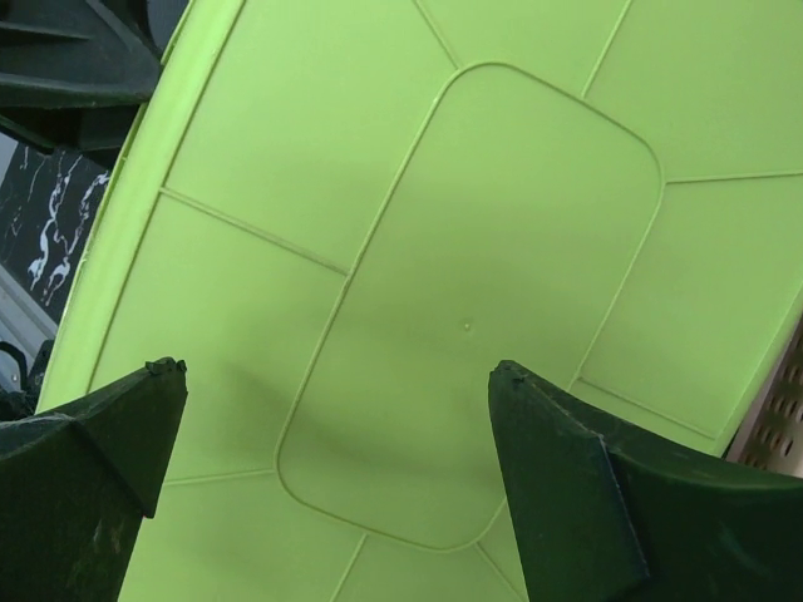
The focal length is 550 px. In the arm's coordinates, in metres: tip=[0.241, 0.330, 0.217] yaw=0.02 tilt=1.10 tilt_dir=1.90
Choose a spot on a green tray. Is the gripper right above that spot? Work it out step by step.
Green tray: at (439, 187)
Spot straight below the gripper: (391, 373)
Offset right in the image ≈ 0.021 m
Offset up in the image ≈ 0.058 m
Image right, in the arm's axes = (cos(yaw), sin(yaw)) = (cos(0.02), sin(0.02)) = (1.000, 0.020)
Image up, in the arm's axes = (-sin(yaw), cos(yaw)) = (-0.020, 1.000)
Move = offset right × image right + offset up × image up = 0.021 × (1.000, 0.020) + 0.058 × (-0.020, 1.000) = (0.020, 0.058) m
Goal = tip + move = (0.241, 0.330) + (0.020, 0.058) = (0.261, 0.388) m
Length of the move = √(0.020² + 0.058²) = 0.061 m
Lined up (within 0.02 m)? 0.061 ≥ 0.02, so no
